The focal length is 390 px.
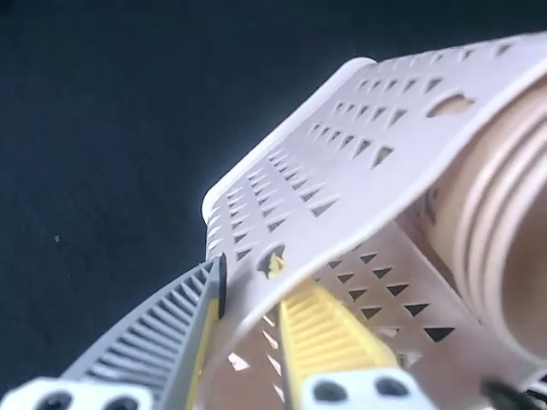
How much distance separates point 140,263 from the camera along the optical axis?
0.30 meters

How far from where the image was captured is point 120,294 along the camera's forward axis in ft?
1.00

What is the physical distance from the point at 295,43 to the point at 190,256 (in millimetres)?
184

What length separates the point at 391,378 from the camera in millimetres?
79

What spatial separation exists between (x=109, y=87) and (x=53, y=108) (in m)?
0.05

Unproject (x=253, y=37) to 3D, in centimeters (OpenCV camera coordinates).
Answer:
(-0.8, -12.8, 30.6)

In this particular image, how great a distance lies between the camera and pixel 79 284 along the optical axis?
31.0 centimetres

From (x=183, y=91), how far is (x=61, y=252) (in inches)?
6.35

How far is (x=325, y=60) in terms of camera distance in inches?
11.74

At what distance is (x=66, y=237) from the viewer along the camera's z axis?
31.3 centimetres

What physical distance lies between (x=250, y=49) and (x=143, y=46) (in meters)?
0.09

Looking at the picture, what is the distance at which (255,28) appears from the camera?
1.004 feet

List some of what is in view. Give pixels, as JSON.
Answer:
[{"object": "basket", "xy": [359, 171]}, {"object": "nested paper cups", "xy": [504, 240]}]

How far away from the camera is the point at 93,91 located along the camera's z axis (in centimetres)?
31.8

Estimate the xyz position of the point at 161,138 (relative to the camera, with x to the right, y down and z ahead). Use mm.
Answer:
(-82, -49, 309)
